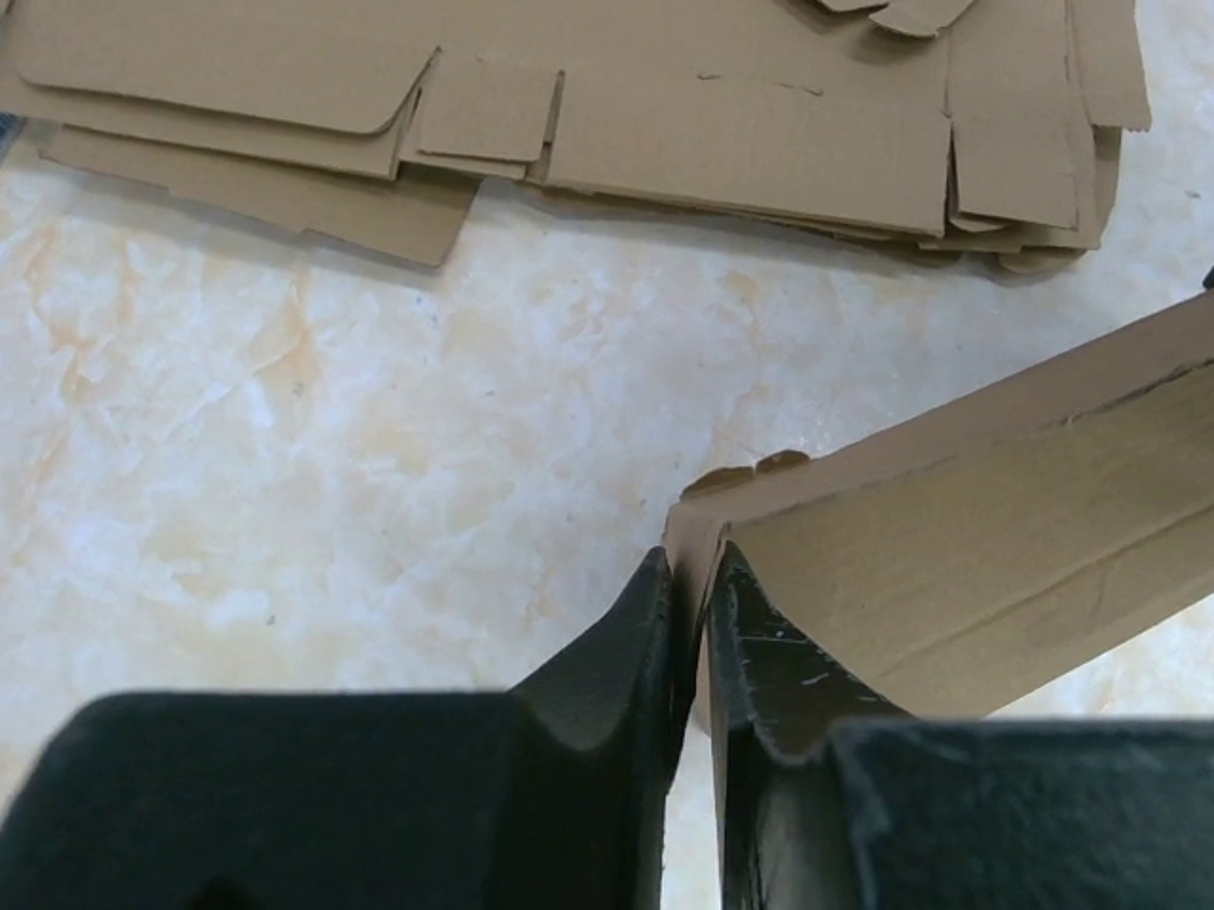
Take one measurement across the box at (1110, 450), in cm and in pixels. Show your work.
True size ≈ 6.5 cm
Edge pixels: (1071, 351), (1176, 612)
Size in pixels = √((1176 − 1071)² + (612 − 351)²) = 281 px
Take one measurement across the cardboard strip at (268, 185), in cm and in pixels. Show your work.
True size ≈ 17.6 cm
Edge pixels: (52, 142), (459, 223)
Size in pixels = √((459 − 52)² + (223 − 142)²) = 415 px
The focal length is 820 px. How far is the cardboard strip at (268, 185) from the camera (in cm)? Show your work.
Depth = focal length × true size / size in pixels = 820 × 17.6 / 415 = 34.8 cm
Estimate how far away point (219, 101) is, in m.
0.35
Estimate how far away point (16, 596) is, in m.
0.33
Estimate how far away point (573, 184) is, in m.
0.36
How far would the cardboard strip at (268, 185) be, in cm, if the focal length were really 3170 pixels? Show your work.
Depth = focal length × true size / size in pixels = 3170 × 17.6 / 415 = 134.4 cm
